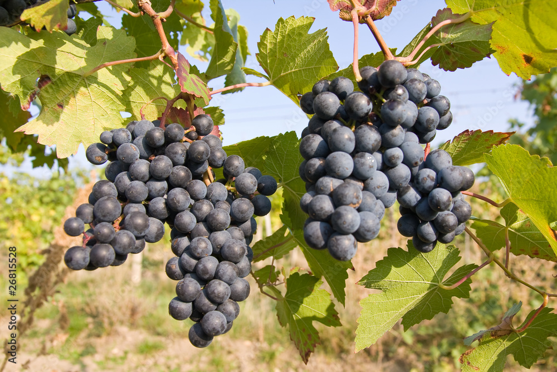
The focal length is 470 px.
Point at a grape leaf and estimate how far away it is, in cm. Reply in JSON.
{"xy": [408, 289], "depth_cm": 31.2}
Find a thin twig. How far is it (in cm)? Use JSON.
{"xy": [122, 62], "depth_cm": 30.0}
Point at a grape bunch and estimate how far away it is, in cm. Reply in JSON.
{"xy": [181, 204], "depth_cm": 26.1}
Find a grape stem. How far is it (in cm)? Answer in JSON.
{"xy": [513, 278], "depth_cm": 28.4}
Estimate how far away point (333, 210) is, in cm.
21.9
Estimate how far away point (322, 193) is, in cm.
22.4
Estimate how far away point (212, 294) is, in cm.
25.1
